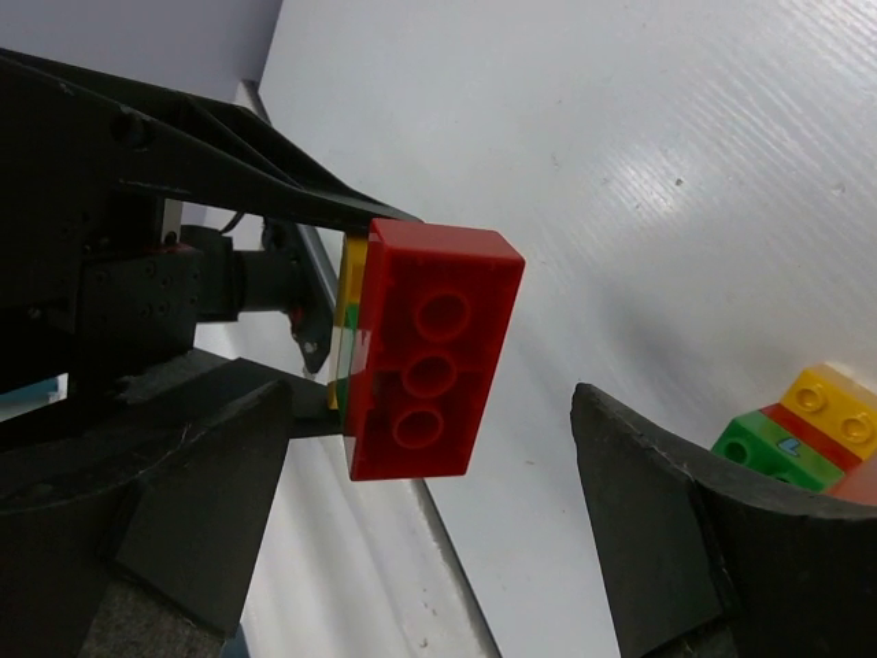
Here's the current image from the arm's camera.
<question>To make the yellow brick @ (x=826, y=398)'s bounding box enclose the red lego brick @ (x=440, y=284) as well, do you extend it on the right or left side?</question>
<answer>left</answer>
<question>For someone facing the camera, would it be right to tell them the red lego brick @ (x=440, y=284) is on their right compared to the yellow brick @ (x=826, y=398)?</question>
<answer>yes</answer>
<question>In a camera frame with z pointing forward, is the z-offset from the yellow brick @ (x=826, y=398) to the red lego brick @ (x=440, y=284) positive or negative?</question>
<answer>negative</answer>
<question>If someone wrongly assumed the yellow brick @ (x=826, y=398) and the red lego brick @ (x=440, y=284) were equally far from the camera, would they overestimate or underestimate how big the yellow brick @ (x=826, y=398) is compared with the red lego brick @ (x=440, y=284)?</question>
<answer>underestimate</answer>
